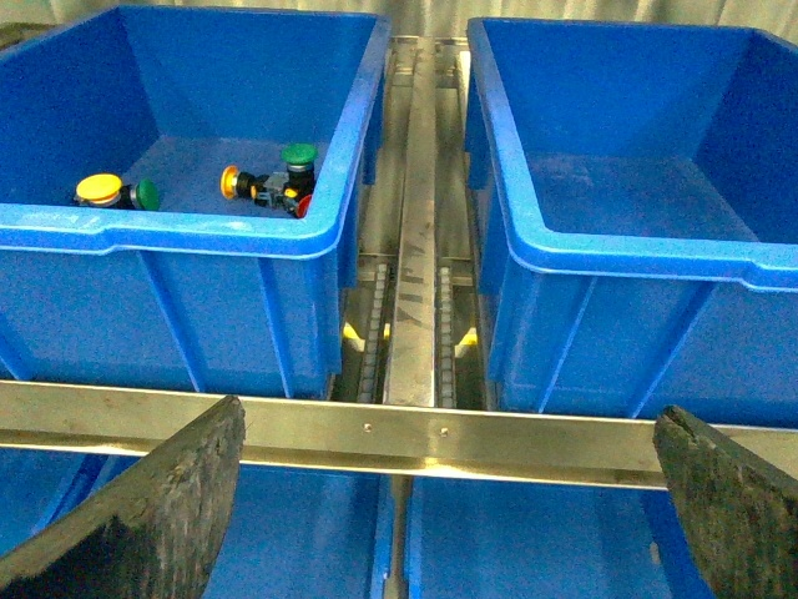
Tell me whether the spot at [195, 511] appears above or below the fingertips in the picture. In the picture, the spot at [195, 511] is below the fingertips.
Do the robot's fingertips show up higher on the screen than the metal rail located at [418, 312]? No.
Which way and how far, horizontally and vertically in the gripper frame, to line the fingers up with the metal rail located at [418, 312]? Go 0.007 metres right and 0.148 metres down.
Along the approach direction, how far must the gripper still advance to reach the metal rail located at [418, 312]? Close to 0.285 metres.
